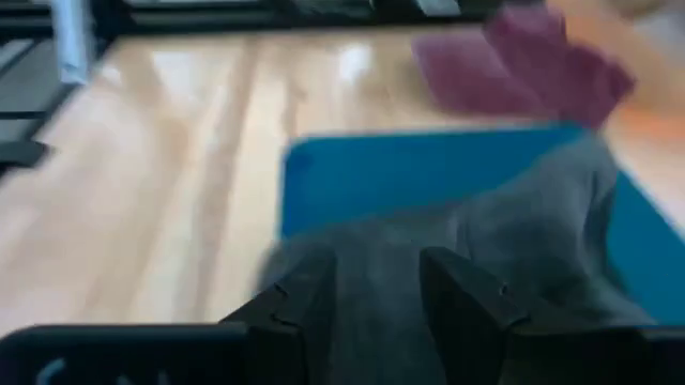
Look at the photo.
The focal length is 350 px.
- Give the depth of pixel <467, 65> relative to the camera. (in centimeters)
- About 32.5 cm
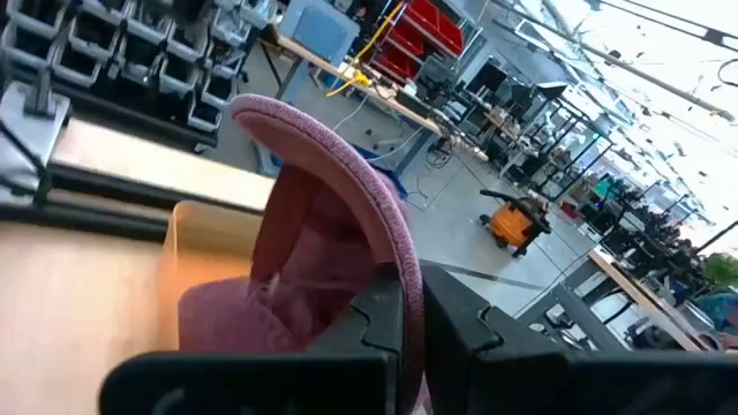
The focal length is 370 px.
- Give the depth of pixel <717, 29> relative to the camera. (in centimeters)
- About 342.2 cm
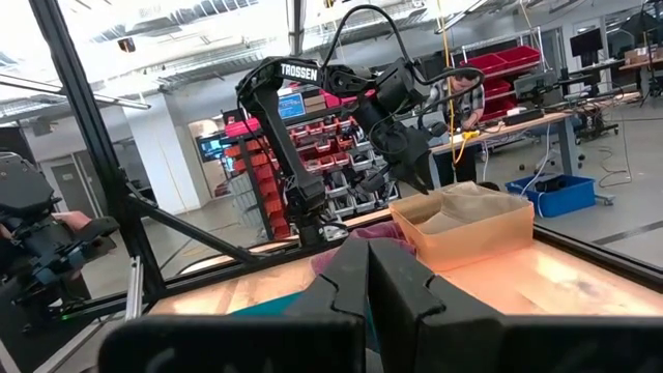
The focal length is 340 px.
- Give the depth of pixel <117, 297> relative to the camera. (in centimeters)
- About 74.4 cm
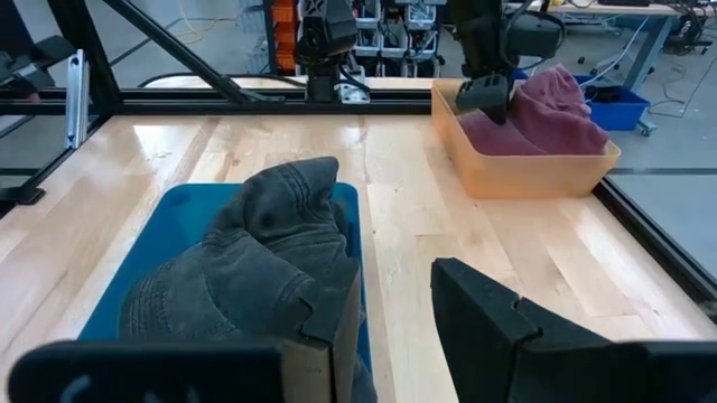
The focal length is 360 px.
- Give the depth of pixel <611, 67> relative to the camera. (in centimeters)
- About 282.8 cm
